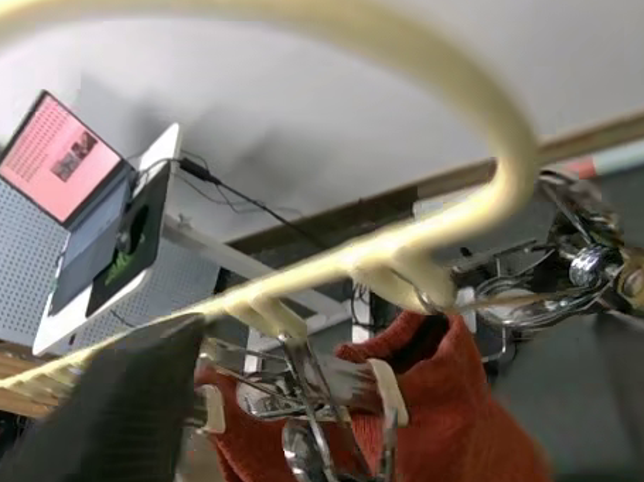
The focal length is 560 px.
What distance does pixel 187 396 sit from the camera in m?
0.10

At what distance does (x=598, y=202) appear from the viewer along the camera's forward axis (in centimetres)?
11.5

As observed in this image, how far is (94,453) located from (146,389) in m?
0.02

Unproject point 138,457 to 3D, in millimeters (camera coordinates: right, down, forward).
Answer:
(-25, 29, 75)

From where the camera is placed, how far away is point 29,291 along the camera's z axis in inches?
57.62

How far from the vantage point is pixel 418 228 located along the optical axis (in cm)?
8.8

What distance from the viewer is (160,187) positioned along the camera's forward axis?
1.05 meters

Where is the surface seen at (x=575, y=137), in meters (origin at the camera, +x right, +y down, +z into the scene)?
(0.521, -0.212, 1.115)

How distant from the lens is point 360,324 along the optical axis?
1305 millimetres

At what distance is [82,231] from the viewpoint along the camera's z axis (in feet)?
4.22

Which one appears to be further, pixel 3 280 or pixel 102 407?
pixel 3 280

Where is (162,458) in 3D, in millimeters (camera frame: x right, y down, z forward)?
(-24, 32, 82)

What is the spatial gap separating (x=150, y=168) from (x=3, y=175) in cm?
38.8

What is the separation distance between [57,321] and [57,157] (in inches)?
13.77

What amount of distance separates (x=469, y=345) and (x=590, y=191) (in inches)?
2.23

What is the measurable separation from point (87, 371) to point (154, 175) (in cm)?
107.5

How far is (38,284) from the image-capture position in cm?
148.0

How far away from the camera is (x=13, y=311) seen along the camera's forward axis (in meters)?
1.44
